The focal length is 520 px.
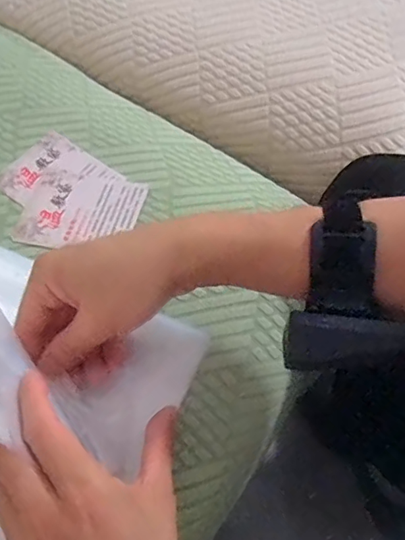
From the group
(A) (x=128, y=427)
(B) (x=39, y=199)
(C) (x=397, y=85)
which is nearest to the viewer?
(A) (x=128, y=427)

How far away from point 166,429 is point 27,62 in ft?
1.385

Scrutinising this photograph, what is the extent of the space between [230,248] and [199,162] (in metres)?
0.205

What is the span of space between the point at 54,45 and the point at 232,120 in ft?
0.721

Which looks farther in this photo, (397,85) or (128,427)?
(397,85)

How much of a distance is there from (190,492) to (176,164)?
280mm

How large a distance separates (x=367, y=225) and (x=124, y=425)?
8.15 inches

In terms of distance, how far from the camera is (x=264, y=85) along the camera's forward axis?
0.509 metres

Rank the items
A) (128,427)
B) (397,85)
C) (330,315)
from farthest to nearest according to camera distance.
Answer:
(397,85)
(128,427)
(330,315)

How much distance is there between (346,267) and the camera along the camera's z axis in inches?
11.49

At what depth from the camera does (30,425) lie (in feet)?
0.914

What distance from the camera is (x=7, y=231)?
432 millimetres

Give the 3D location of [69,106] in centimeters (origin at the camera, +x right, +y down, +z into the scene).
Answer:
(-13.2, -16.1, 51.3)

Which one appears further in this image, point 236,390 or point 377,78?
point 377,78

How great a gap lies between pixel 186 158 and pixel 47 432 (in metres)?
0.294

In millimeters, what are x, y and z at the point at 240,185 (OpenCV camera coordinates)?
(34, -76, 474)

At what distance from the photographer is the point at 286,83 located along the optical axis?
50.4cm

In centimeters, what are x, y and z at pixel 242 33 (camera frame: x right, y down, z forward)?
(4.0, -23.7, 53.4)

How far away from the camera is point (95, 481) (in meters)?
0.265

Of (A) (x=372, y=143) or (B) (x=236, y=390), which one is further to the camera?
(A) (x=372, y=143)

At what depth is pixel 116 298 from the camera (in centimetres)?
31.3

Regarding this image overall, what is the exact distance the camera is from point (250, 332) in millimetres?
396

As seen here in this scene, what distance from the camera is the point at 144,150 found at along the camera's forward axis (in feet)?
1.581
